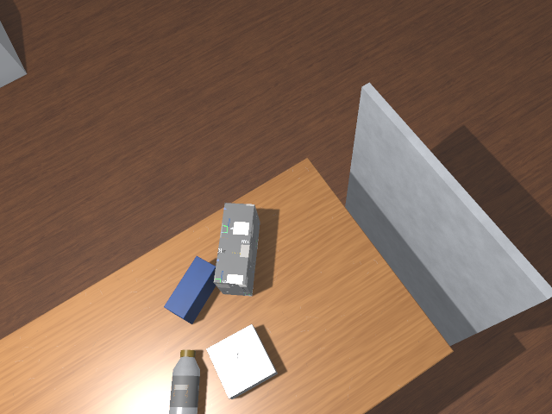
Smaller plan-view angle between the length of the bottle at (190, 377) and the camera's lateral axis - 89 degrees
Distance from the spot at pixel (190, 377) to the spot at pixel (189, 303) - 14 cm
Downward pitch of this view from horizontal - 67 degrees
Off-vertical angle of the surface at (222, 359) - 90 degrees
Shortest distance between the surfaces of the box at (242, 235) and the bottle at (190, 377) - 13 cm
